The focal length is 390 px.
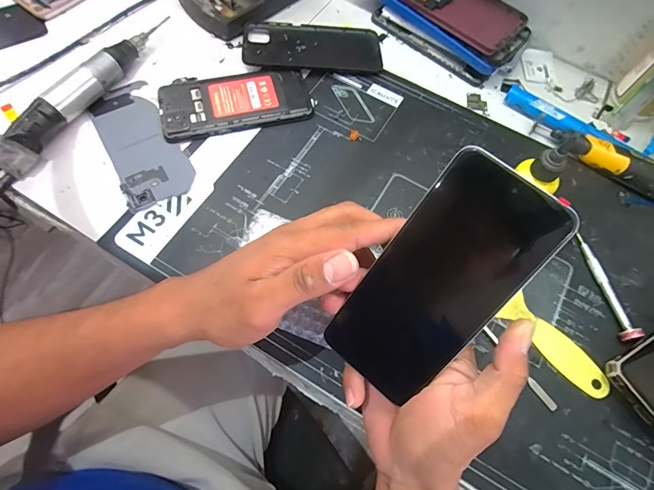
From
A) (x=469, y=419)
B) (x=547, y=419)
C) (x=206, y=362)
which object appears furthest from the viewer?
(x=206, y=362)

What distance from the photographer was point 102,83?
0.408m

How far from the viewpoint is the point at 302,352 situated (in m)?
0.323

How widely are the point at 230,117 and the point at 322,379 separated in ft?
0.902

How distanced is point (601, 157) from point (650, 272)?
123mm

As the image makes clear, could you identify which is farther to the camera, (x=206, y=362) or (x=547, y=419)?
(x=206, y=362)

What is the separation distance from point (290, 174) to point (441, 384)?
9.50 inches

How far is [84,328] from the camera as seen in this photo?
0.267 metres

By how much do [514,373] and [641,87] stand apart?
14.79 inches

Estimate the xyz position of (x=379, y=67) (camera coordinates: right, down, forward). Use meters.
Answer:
(0.061, -0.206, 0.453)

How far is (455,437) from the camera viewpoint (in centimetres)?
22.4

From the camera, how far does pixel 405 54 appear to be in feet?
1.572

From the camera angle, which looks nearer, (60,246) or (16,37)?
(16,37)

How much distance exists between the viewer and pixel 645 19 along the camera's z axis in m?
0.421

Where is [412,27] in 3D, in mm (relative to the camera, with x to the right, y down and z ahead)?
(102, -261, 469)

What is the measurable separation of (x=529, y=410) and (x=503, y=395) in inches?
4.86

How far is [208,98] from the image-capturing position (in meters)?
0.413

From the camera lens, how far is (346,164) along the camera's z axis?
0.400 metres

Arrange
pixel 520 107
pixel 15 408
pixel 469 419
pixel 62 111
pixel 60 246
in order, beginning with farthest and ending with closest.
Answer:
pixel 60 246, pixel 520 107, pixel 62 111, pixel 15 408, pixel 469 419

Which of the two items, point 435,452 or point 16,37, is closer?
point 435,452

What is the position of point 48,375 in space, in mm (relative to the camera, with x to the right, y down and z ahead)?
(-192, 90, 269)

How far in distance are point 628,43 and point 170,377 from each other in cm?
67.2

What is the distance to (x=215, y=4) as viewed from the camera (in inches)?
18.55
